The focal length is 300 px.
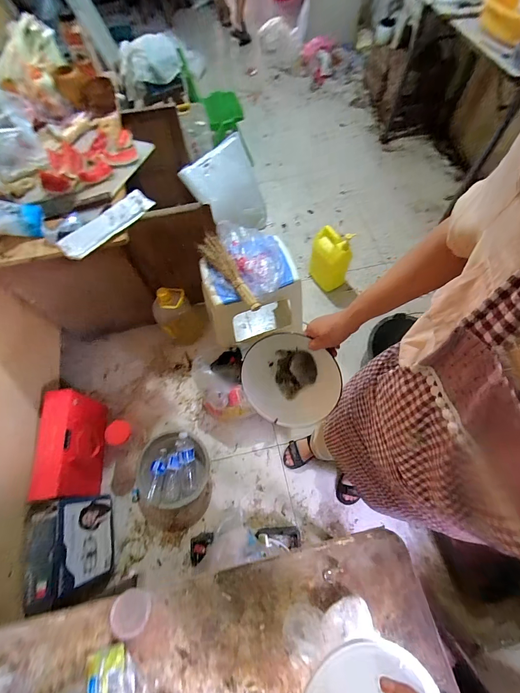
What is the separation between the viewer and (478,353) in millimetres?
217

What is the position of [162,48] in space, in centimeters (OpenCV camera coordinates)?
(-49.4, -151.8, 159.6)

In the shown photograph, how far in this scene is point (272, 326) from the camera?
5.105 feet

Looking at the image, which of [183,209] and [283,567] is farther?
[183,209]

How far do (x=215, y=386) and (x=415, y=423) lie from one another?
3.168 feet

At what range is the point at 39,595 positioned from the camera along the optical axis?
876 mm

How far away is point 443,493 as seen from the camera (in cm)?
28.1

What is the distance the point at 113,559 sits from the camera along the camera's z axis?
114.3cm

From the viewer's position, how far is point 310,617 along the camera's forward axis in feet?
1.42

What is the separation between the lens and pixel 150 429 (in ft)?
4.35

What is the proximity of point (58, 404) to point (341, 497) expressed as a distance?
1180mm

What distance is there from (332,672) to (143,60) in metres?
2.34

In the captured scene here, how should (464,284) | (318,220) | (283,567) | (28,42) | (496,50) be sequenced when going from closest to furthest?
(464,284)
(283,567)
(496,50)
(28,42)
(318,220)

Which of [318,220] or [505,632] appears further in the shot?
[318,220]

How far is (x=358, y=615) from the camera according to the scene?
1.408ft

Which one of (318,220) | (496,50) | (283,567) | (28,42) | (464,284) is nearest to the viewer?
(464,284)

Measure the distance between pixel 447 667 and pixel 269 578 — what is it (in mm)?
299

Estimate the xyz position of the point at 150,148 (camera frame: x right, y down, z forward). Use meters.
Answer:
(-0.381, -0.691, 1.081)

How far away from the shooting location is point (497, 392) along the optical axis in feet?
0.68

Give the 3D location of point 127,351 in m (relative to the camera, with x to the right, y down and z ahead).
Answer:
(-0.680, 0.032, 1.539)

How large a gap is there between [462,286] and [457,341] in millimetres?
50

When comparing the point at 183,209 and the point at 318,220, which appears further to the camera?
the point at 318,220

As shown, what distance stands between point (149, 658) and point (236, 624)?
13.7 cm
